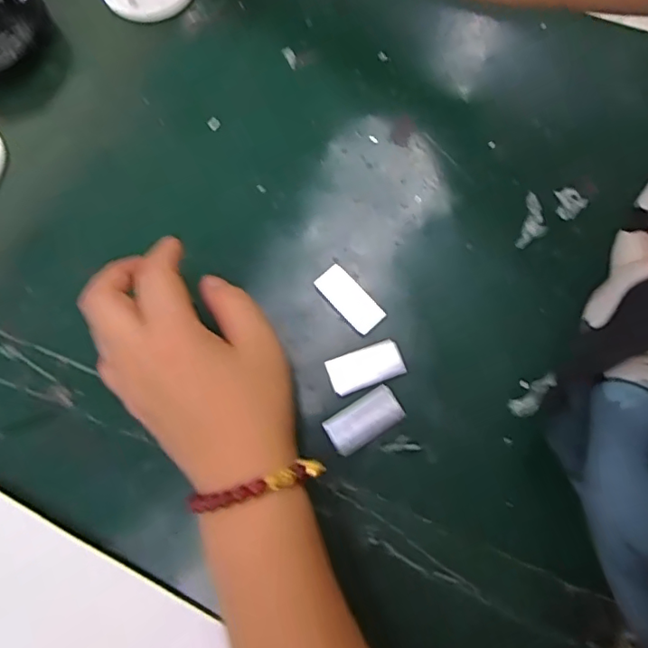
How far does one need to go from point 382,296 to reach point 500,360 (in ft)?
0.269

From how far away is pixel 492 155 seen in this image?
14.46 inches

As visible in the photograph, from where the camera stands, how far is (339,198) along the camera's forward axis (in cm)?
36.3

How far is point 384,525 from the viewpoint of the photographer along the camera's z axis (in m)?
0.311

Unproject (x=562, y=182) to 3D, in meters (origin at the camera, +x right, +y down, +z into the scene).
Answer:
(0.166, -0.099, 0.356)

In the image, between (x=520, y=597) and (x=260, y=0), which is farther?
(x=260, y=0)

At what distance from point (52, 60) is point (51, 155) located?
78 mm

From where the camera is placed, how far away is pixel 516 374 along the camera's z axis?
1.073 feet

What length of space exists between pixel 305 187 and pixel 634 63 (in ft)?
0.898

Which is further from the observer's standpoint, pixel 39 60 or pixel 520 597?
pixel 39 60

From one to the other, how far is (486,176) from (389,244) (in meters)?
0.088

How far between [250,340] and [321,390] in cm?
6.7

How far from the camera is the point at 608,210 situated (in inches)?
13.65

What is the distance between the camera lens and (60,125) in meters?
0.393

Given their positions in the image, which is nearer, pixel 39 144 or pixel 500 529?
pixel 500 529

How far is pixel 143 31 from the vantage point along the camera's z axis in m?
0.407

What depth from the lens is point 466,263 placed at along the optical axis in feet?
1.135

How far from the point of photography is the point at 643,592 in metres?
0.184

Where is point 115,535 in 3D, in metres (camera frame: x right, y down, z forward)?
(-0.107, 0.108, 0.308)

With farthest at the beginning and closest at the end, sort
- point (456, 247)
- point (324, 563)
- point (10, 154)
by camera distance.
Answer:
point (10, 154)
point (456, 247)
point (324, 563)

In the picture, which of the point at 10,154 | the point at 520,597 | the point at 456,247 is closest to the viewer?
the point at 520,597

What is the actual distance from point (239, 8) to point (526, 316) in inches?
12.38

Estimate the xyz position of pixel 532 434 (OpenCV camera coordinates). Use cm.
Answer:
(12.2, 6.3, 31.6)
